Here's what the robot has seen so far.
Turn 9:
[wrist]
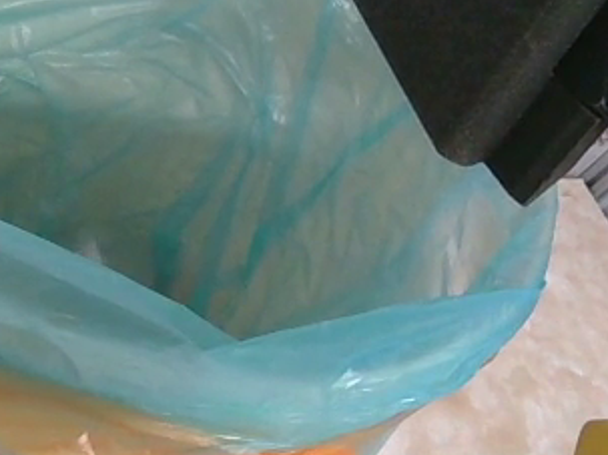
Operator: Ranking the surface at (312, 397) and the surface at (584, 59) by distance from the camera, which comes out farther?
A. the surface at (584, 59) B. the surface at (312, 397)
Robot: B. the surface at (312, 397)
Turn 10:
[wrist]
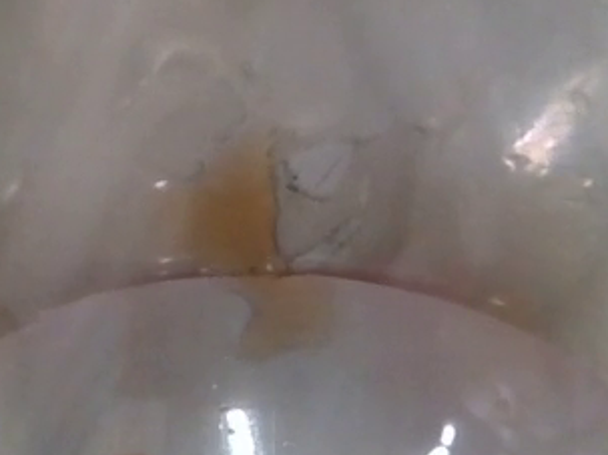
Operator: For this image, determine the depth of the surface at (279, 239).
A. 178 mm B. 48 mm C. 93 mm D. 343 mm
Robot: C. 93 mm
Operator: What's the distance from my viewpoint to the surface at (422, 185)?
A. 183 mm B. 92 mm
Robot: B. 92 mm
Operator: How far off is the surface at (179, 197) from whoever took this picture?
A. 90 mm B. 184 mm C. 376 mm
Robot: A. 90 mm
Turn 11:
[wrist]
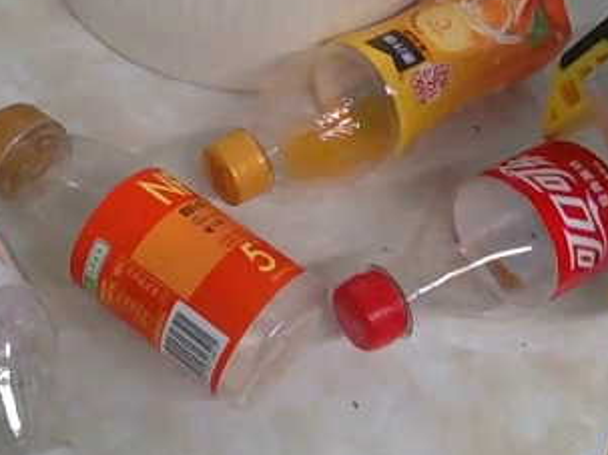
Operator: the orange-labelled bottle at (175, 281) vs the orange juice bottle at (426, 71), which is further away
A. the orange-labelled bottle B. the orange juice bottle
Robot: B. the orange juice bottle
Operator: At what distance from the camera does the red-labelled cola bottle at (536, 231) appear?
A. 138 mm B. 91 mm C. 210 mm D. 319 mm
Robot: D. 319 mm
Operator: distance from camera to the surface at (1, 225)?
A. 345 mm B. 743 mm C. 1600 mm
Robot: A. 345 mm
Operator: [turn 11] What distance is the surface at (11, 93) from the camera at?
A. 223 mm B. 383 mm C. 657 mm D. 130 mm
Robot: B. 383 mm
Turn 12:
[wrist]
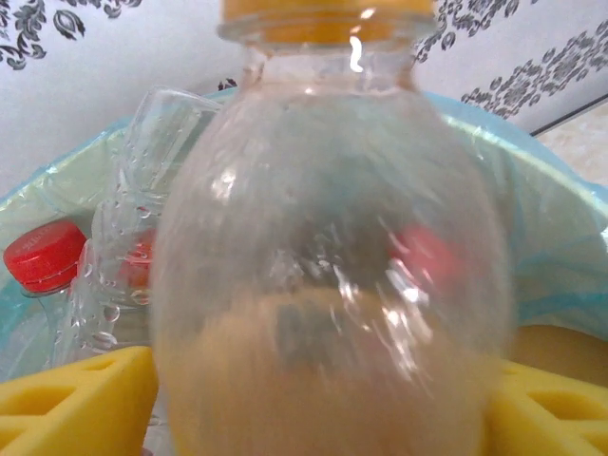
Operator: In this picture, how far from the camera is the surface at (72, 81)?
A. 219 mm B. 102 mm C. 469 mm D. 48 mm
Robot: A. 219 mm
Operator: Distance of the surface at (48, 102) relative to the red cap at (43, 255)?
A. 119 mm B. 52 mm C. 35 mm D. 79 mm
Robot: A. 119 mm
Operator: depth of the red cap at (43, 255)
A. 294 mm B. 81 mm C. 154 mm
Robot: C. 154 mm
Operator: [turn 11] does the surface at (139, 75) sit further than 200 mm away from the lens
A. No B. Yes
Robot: B. Yes
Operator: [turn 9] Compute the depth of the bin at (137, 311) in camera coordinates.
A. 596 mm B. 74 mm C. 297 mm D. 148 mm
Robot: D. 148 mm
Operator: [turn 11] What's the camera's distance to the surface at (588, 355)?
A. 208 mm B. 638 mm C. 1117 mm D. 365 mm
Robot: D. 365 mm
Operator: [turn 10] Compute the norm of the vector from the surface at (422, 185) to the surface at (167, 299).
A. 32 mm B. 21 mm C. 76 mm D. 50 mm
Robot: A. 32 mm
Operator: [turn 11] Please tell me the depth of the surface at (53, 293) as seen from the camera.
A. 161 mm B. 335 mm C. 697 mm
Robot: B. 335 mm
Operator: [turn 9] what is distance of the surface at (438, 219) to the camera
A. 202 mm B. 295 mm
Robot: B. 295 mm
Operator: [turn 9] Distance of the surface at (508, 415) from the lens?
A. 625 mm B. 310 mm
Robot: A. 625 mm
